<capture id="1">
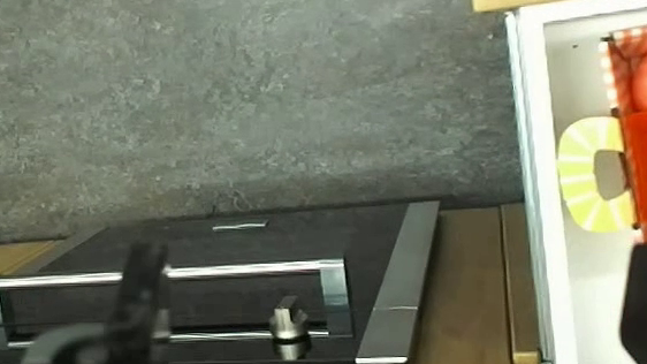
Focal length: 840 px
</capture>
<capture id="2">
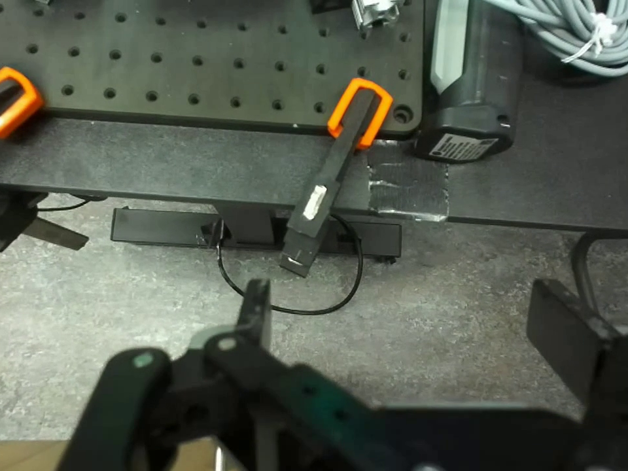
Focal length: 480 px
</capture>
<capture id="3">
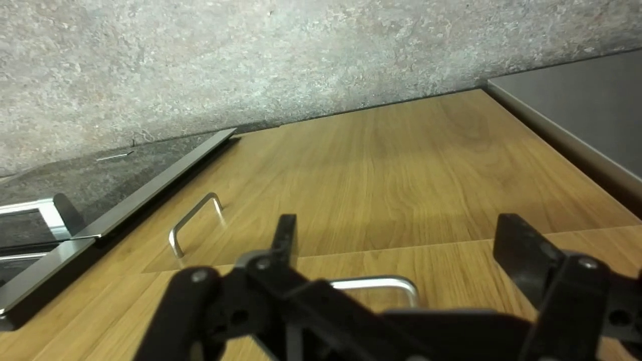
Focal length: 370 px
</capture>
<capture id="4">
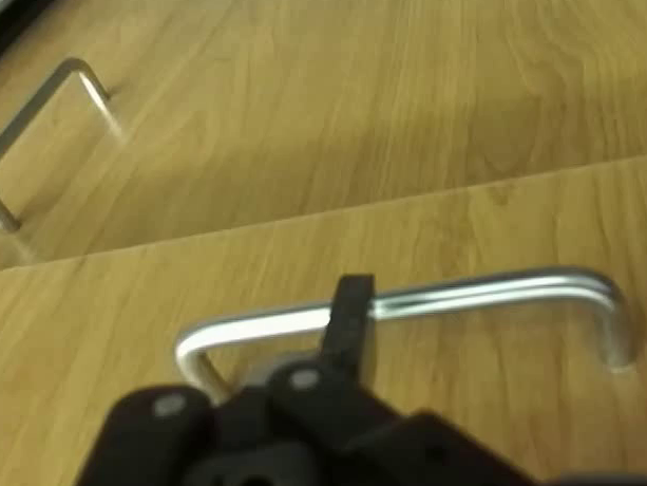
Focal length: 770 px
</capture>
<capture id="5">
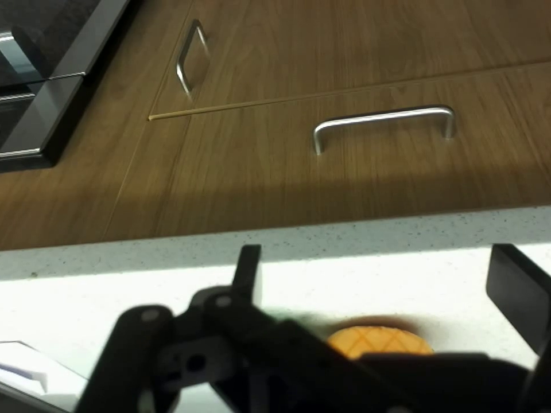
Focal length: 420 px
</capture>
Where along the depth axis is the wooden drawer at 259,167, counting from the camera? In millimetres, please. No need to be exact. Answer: 345 mm
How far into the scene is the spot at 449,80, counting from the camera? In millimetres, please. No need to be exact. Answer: 359 mm
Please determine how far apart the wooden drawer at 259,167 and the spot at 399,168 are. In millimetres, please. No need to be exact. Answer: 111 mm
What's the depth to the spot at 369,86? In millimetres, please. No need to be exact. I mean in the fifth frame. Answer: 384 mm
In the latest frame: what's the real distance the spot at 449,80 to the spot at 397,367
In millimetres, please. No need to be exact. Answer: 329 mm
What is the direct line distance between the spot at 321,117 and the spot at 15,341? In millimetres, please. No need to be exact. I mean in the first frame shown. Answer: 707 mm
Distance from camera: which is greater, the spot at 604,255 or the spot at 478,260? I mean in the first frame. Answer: The spot at 478,260
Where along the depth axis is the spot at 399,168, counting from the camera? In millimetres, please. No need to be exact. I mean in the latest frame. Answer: 310 mm
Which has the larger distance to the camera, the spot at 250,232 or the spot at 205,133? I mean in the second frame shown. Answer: The spot at 250,232
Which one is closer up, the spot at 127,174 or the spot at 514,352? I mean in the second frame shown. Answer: The spot at 127,174
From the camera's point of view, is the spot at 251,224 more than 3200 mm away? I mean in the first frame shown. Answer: No
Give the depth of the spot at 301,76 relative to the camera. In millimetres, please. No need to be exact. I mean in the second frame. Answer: 296 mm
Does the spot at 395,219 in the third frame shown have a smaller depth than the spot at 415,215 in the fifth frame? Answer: No
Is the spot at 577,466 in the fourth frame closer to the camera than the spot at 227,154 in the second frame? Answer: Yes
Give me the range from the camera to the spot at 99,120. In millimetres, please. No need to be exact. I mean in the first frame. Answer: 1611 mm
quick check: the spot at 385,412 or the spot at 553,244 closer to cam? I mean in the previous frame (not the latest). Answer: The spot at 385,412
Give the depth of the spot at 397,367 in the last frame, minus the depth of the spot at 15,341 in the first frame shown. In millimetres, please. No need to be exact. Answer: -937 mm
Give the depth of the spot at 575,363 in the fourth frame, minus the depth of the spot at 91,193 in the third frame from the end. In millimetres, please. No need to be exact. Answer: -461 mm
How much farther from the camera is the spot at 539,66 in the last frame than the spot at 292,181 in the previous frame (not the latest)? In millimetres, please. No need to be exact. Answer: 48 mm
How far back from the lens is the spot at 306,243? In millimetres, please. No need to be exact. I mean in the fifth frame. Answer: 275 mm
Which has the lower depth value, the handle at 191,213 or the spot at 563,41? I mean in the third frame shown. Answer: The handle at 191,213
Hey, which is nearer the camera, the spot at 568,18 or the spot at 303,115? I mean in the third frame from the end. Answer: The spot at 568,18
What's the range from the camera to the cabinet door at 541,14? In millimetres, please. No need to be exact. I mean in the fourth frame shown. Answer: 331 mm
